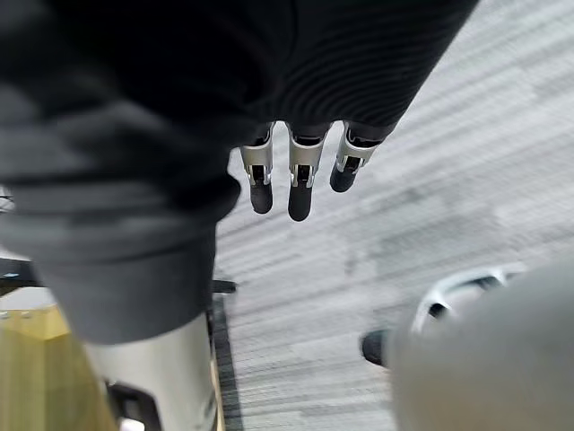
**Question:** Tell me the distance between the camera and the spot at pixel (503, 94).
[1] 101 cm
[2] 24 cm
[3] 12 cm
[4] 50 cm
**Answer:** 4

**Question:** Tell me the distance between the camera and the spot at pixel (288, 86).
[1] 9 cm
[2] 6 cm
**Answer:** 2

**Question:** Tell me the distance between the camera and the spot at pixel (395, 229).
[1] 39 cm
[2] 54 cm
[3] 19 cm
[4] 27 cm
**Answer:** 2

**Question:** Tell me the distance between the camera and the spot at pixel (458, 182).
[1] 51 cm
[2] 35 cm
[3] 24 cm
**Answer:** 1

